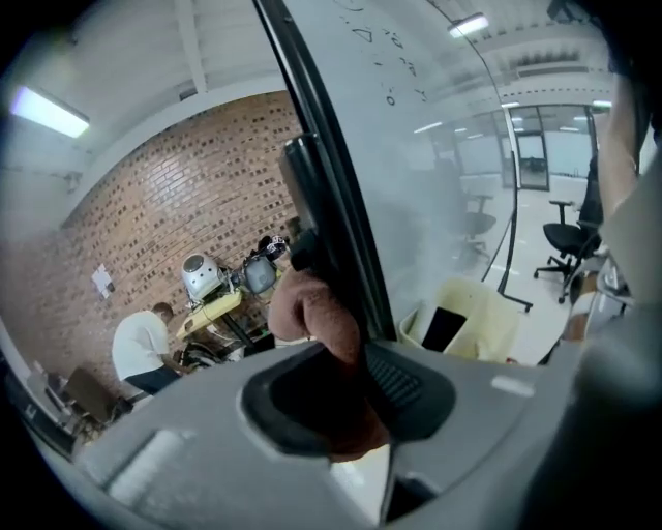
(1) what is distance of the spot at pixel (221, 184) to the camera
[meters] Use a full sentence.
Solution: From the lens, the spot at pixel (221, 184) is about 1.143 meters away.
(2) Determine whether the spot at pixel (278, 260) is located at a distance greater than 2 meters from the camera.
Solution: no
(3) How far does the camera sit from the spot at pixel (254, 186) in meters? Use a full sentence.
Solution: The photo places the spot at pixel (254, 186) at a depth of 1.287 meters.
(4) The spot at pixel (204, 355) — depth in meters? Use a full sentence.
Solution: The distance from the camera to the spot at pixel (204, 355) is 1.139 meters.
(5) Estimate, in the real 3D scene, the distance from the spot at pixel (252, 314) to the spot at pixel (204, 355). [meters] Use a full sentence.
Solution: A string stretched from the spot at pixel (252, 314) to the spot at pixel (204, 355) would measure 0.674 meters.
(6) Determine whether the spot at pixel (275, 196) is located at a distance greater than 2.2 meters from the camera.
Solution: no
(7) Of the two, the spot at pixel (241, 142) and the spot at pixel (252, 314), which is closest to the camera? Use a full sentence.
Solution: Comparing the spot at pixel (241, 142) and the spot at pixel (252, 314), the smaller distance from the camera belongs to the spot at pixel (241, 142).
